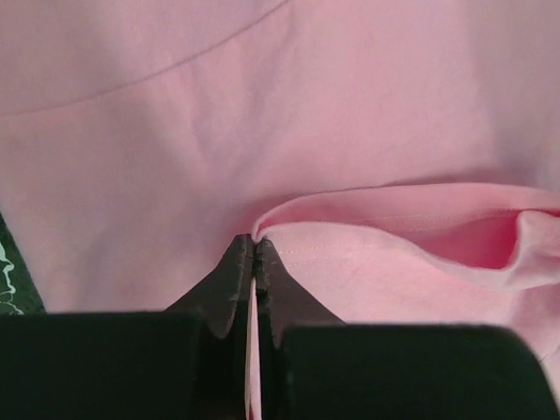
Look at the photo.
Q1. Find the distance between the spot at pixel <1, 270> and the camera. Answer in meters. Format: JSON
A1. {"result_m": 0.150}

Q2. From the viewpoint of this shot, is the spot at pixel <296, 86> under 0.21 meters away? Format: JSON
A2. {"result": true}

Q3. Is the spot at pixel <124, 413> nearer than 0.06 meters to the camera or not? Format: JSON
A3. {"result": true}

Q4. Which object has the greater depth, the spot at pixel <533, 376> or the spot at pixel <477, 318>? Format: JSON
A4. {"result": "spot at pixel <477, 318>"}

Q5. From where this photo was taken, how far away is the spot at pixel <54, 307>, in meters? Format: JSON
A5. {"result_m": 0.158}

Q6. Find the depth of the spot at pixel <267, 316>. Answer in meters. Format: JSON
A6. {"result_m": 0.080}

